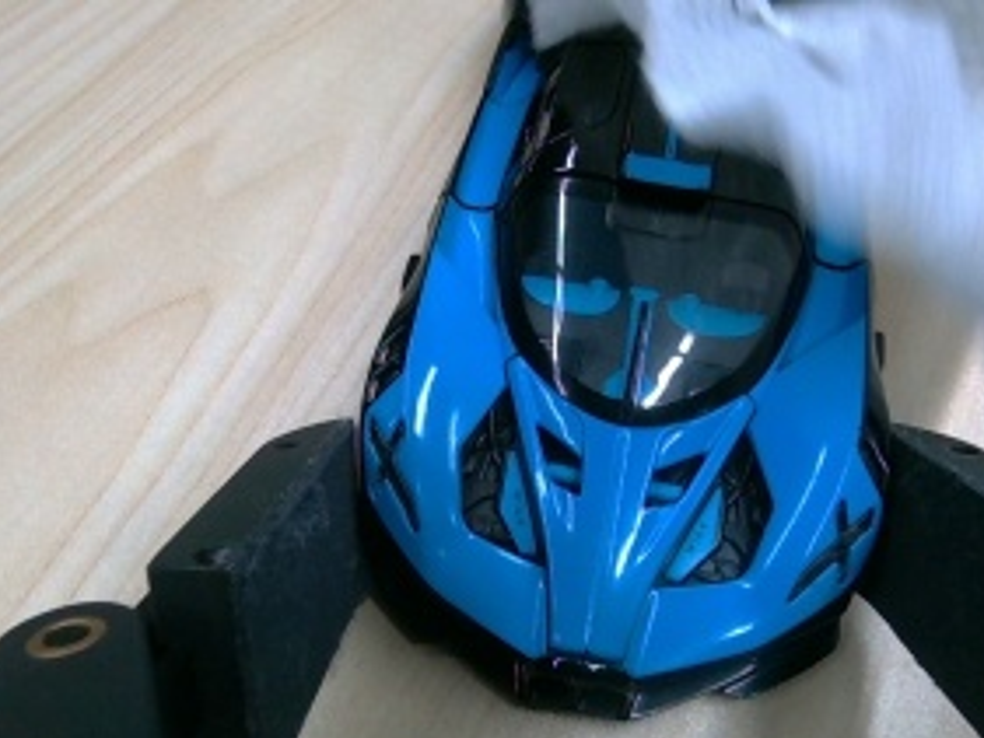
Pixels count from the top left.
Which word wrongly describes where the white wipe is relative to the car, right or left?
Left
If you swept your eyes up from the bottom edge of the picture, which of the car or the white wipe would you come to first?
The car
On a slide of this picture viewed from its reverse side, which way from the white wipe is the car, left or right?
Right
